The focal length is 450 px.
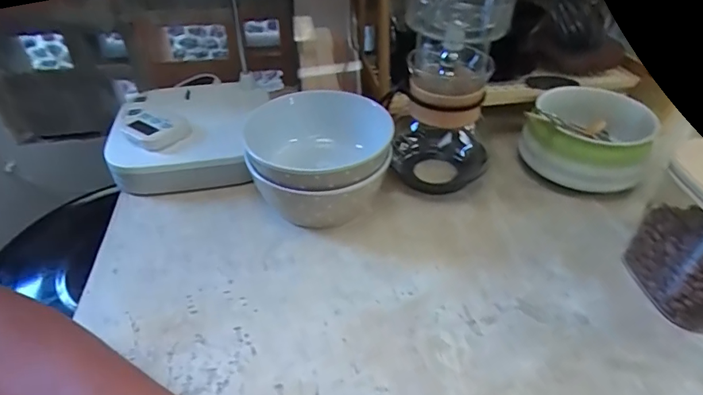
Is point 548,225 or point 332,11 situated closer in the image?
point 548,225

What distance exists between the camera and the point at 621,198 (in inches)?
18.27

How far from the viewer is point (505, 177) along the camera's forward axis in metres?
0.50

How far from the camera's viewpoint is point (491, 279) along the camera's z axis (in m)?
0.39

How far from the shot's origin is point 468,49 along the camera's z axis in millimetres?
410

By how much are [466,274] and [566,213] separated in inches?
5.26

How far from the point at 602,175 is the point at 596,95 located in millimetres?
101

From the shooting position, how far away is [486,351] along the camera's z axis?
336 mm

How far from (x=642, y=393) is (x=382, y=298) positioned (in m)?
0.19

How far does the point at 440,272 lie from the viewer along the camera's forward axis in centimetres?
39.8

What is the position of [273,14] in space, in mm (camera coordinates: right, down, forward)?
(-96, -228, 563)

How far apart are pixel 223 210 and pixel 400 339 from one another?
23.0cm

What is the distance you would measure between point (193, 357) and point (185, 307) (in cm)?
4.9

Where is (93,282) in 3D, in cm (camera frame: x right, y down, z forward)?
(-21.6, 7.1, 38.0)

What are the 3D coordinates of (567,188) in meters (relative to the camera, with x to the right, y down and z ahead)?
(0.225, -0.009, 0.473)

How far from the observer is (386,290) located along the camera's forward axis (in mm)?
376

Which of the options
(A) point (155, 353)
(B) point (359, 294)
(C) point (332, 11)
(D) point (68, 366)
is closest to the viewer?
(D) point (68, 366)

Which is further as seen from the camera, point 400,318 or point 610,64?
point 610,64

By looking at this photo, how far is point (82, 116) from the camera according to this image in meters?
0.63

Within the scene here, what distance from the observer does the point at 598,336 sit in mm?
346

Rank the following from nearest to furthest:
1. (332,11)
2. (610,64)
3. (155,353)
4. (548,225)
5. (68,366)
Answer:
1. (68,366)
2. (155,353)
3. (548,225)
4. (332,11)
5. (610,64)

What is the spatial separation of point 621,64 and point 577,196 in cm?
24.1

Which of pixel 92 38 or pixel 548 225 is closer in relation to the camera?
pixel 548 225
